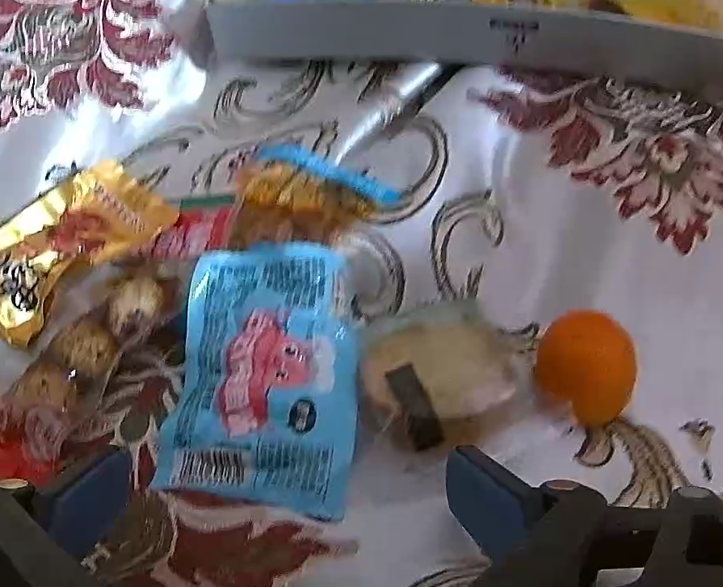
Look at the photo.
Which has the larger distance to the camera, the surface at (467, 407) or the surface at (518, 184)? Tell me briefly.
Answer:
The surface at (518, 184) is deeper.
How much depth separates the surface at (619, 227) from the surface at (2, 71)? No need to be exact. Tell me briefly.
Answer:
Estimated 3 in.
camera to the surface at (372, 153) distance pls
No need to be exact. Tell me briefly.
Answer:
Looks like 10 in.
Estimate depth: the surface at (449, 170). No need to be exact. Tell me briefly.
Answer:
The surface at (449, 170) sits about 9 in away.
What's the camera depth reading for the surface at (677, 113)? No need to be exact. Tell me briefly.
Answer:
Looks like 10 in.
